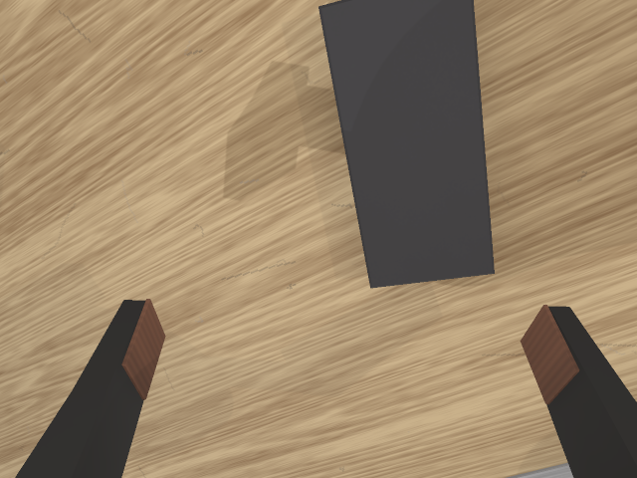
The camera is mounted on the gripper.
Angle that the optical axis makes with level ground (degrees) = 68°
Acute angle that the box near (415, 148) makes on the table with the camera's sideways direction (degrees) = 78°
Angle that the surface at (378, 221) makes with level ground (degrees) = 0°
